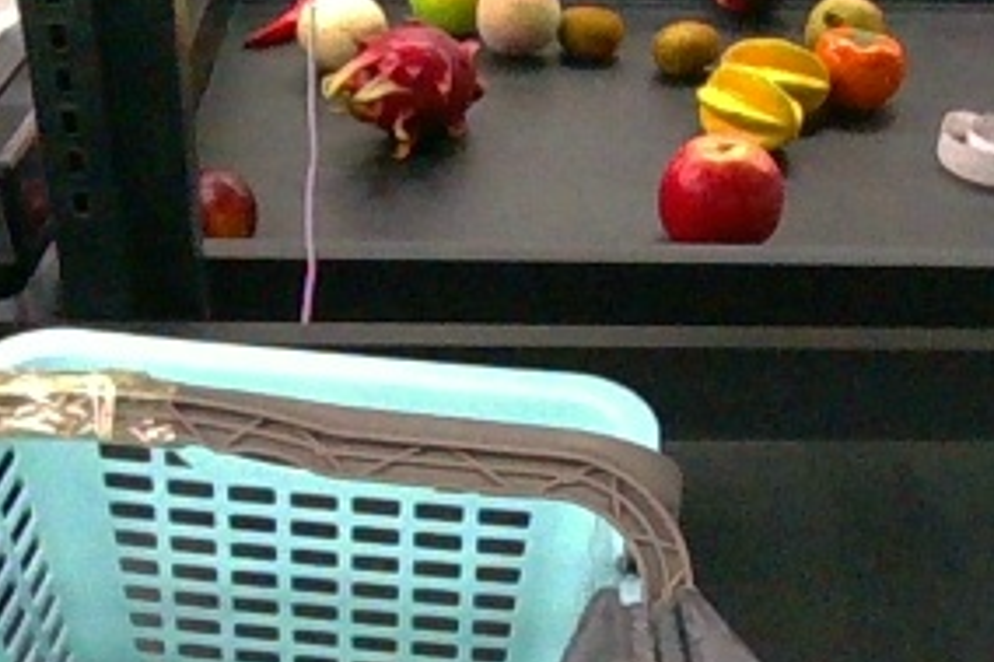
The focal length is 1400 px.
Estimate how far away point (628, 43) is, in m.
1.455
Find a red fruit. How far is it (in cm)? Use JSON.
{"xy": [722, 190], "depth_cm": 105.2}
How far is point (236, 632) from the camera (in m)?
0.640
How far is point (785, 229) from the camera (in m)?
1.125
